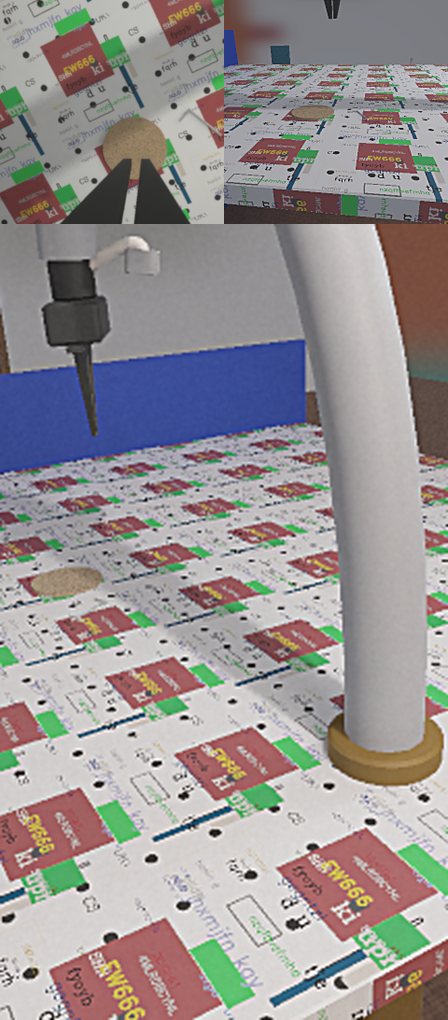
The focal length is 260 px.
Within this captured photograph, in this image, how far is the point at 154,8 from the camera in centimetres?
32.0

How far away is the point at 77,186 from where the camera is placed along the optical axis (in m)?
0.390

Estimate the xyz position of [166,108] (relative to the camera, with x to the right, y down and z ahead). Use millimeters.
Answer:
(74, -5, 346)

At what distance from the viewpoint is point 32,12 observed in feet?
1.136

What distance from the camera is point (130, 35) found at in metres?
0.333

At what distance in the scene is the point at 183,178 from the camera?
364mm

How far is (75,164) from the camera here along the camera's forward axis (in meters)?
0.383

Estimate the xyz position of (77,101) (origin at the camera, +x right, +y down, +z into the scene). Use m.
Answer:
(-0.045, -0.014, 0.363)

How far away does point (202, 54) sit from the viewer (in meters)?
0.323

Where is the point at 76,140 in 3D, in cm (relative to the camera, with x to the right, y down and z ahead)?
(-4.8, 3.9, 37.5)

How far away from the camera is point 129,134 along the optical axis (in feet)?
1.173

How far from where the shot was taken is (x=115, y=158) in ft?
1.207
